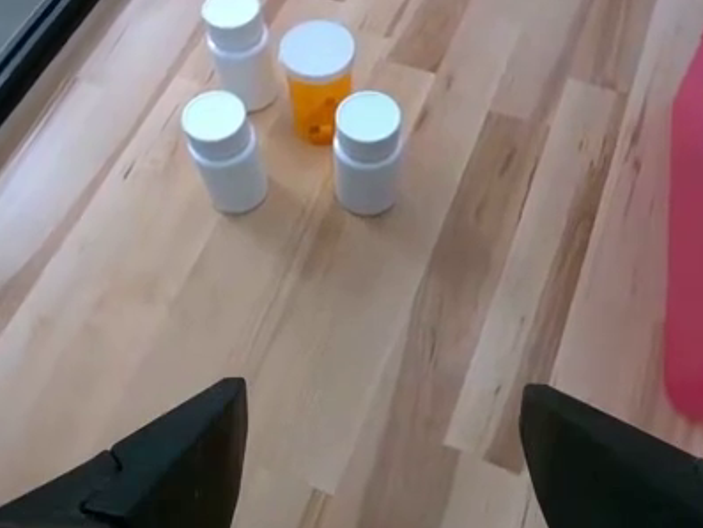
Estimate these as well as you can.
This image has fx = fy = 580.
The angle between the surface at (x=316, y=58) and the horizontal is 2°.
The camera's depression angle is 63°.
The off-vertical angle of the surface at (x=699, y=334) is 8°.
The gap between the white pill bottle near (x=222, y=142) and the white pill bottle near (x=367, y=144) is 0.043 meters.
